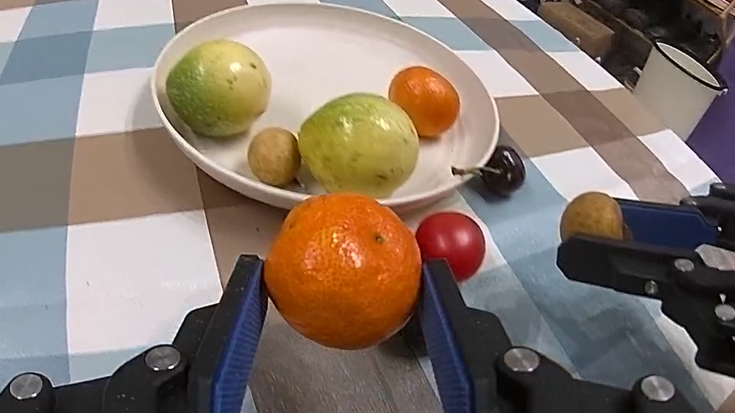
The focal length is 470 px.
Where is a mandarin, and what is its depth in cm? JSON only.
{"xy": [344, 263], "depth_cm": 10.8}
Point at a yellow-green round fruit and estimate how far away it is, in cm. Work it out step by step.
Location: (216, 88)
Endpoints: (184, 123), (254, 53)
Size in pixels = √((254 - 184)² + (123 - 53)²) = 99 px
True size ≈ 5.1 cm
Depth = focal length × true size / size in pixels = 470 × 5.1 / 99 = 24.2 cm
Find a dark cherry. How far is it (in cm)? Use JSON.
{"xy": [505, 170], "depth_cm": 24.8}
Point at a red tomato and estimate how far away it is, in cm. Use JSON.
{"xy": [445, 235], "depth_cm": 19.0}
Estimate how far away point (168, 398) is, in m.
0.071
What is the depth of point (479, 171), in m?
0.249
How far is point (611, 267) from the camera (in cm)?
14.2
